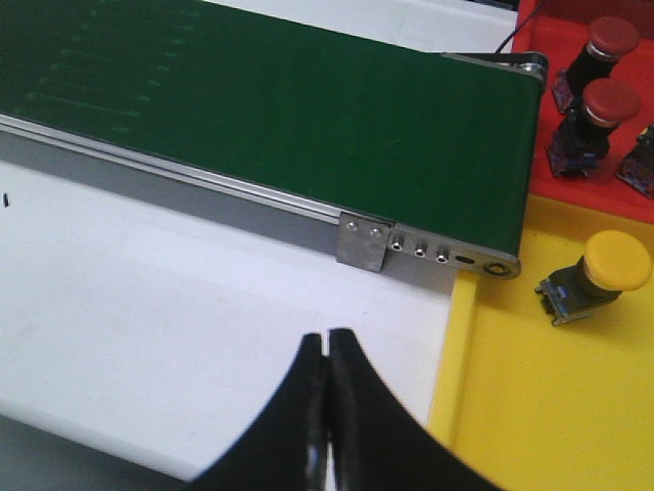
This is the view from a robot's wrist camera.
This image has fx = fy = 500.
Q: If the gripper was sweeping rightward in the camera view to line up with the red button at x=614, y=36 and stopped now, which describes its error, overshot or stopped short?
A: stopped short
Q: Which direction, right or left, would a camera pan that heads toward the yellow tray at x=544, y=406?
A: right
